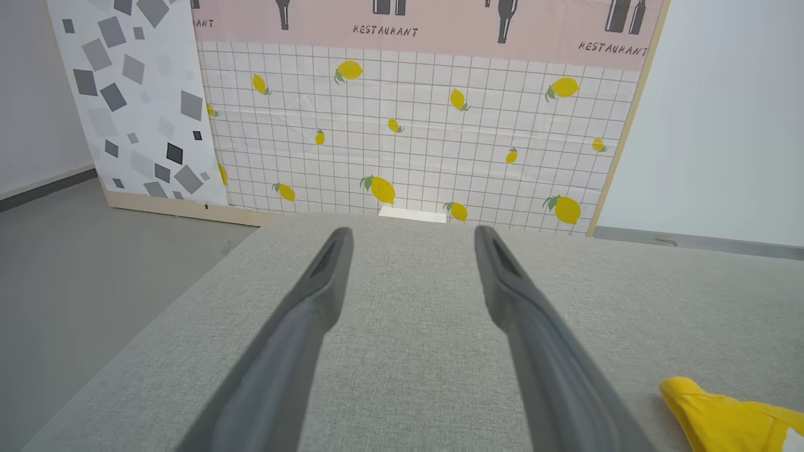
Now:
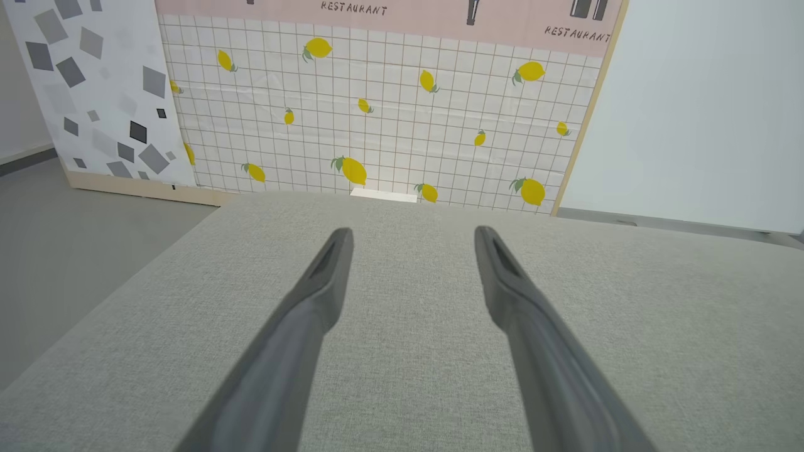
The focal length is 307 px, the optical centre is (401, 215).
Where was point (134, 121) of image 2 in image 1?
[171, 143]
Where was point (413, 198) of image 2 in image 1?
[442, 217]
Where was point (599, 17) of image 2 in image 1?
[635, 31]
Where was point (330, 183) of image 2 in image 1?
[358, 202]
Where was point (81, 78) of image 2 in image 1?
[123, 102]
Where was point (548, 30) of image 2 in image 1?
[582, 45]
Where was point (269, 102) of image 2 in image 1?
[301, 123]
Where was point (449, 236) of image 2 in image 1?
hidden
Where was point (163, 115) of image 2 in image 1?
[199, 137]
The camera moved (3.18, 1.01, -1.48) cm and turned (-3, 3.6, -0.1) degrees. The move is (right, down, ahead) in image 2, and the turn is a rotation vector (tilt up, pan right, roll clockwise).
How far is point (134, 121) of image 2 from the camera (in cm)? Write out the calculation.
Match in image 1: (171, 143)
Lens distortion: too large to triangulate
Estimated depth ≈ 96.6 cm
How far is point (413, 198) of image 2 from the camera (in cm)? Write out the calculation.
Match in image 1: (442, 217)
Lens distortion: small
Corrected for the turn = (442, 217) rotated by (3, -3.6, 0.1) degrees = (423, 201)
Parallax in x = 423 − 413 = 10 px
Pixels from centre = 423 − 401 = 22 px
Depth = (focal length × move right − pixels from centre × move ahead) ÷ parallax = (307 × 3.18 − 22 × (-1.48)) ÷ 10 = (976.26 − (-32.56)) ÷ 10 = 1008.82 ÷ 10 = 100.9 cm
